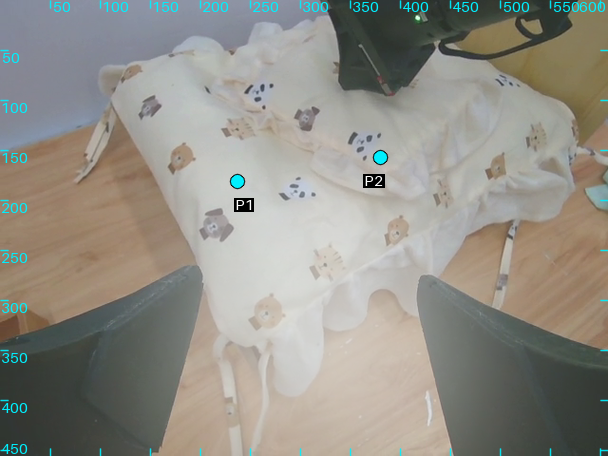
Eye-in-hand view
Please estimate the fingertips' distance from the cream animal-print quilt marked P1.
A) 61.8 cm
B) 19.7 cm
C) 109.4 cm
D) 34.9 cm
B)
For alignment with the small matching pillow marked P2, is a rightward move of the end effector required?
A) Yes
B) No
A)
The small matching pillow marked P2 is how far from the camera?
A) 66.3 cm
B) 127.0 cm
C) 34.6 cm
C)
